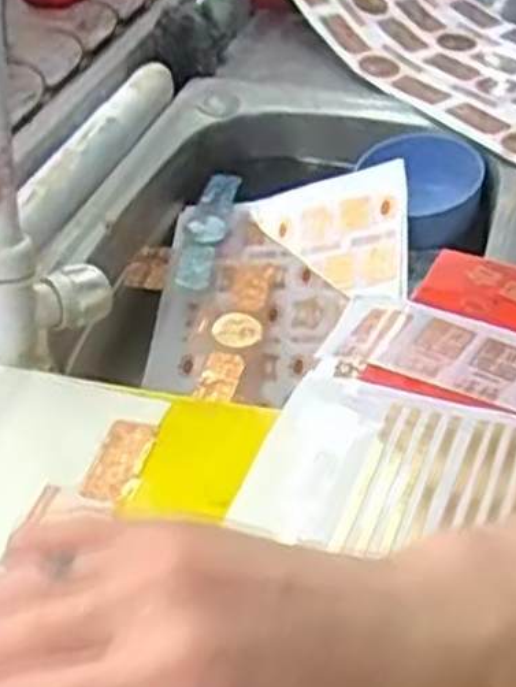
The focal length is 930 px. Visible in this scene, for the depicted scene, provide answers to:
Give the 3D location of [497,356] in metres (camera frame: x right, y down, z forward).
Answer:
(0.155, 0.009, 0.608)

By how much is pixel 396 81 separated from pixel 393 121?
0.214 feet

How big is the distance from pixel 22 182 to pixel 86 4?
34.1 cm

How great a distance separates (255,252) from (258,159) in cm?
12.0

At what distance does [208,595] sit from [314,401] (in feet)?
1.29

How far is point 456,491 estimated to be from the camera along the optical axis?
1.706ft

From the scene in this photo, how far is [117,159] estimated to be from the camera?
818 mm

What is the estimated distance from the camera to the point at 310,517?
0.51 m

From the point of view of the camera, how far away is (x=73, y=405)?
584 millimetres

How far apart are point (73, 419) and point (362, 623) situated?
0.39 meters

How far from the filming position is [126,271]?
2.651 feet

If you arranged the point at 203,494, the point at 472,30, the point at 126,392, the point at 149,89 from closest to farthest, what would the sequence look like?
the point at 203,494, the point at 126,392, the point at 149,89, the point at 472,30

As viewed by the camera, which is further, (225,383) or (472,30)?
(472,30)

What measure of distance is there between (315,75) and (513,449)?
21.01 inches

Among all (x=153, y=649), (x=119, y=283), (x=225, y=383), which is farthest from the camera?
(x=119, y=283)

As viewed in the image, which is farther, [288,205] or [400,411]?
[288,205]

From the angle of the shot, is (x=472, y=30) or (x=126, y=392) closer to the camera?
(x=126, y=392)

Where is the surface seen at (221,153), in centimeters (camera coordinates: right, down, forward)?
(-3.4, -17.5, 91.1)

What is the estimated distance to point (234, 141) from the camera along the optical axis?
908 mm

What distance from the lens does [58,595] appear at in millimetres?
205

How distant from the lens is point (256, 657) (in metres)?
0.19

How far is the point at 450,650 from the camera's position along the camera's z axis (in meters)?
0.21

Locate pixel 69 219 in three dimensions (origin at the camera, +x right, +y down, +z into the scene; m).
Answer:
(-0.151, -0.097, 0.769)
